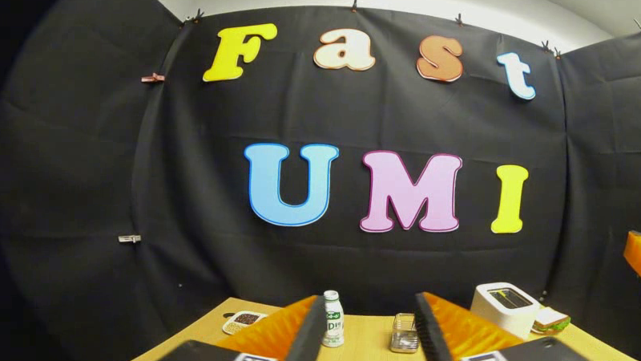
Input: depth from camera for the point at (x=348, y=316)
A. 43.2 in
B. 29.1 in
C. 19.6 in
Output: B
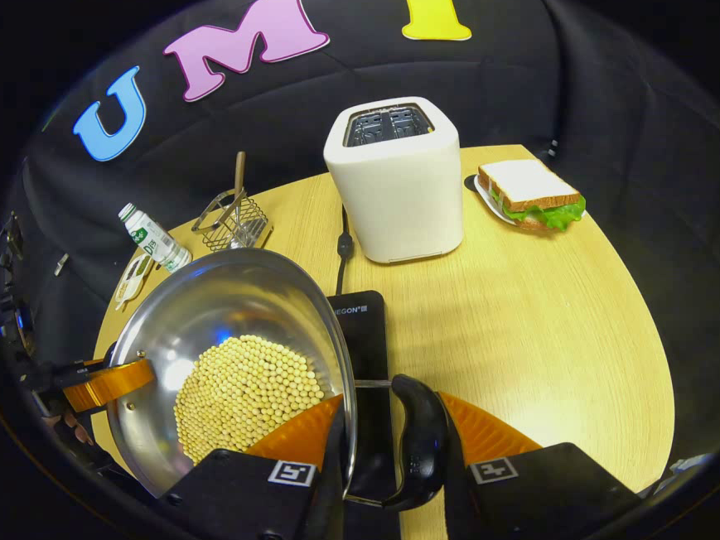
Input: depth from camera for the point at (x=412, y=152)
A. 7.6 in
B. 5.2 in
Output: A
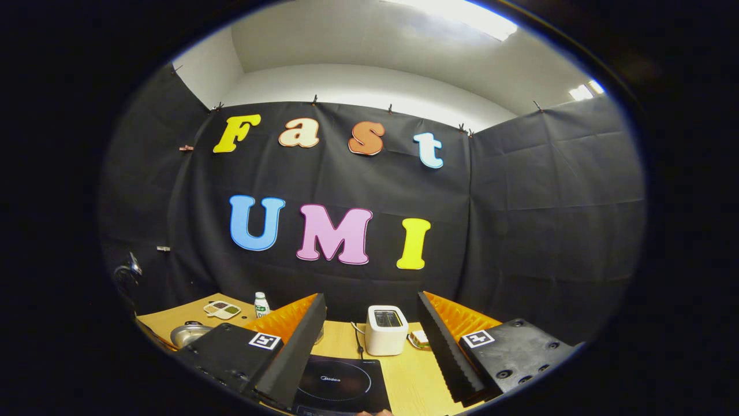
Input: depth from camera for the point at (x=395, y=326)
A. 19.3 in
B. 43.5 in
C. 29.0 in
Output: A
